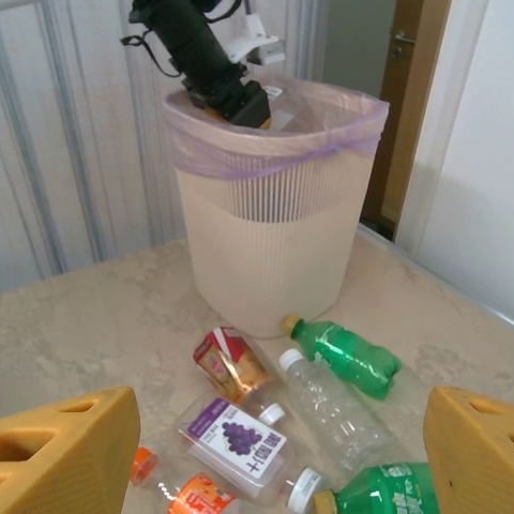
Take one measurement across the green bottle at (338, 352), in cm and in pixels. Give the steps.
Real size ≈ 15.6 cm
Edges: (284, 325), (392, 379)
Apparent size = √((392 - 284)² + (379 - 325)²) = 121 px
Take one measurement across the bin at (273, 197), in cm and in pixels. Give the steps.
Real size ≈ 23.9 cm
Edges: (185, 220), (364, 193)
Apparent size = √((364 - 185)² + (220 - 193)²) = 181 px
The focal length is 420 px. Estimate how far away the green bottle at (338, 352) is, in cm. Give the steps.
Depth = focal length · real size / apparent size = 420 · 15.6 / 121 = 54.1 cm
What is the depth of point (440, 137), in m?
0.769
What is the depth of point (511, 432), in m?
0.070
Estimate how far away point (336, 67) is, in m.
2.161
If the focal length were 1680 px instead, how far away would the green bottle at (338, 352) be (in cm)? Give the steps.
Depth = focal length · real size / apparent size = 1680 · 15.6 / 121 = 216.6 cm
